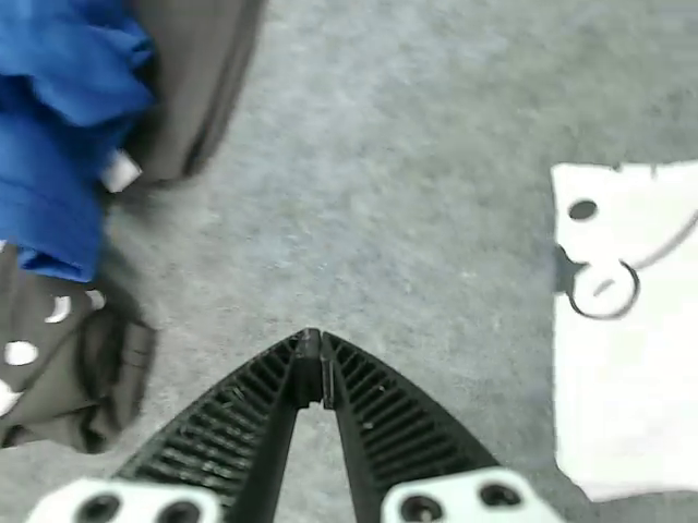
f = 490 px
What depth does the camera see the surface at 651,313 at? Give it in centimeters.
Estimated at 22.5 centimeters.

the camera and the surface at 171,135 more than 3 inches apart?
yes

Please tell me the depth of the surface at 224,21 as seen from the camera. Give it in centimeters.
Around 21.3 centimeters.

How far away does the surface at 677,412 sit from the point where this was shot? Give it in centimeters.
Estimated at 23.2 centimeters.

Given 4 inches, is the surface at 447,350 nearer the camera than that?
no

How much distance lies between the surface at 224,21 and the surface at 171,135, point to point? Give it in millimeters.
54 millimeters

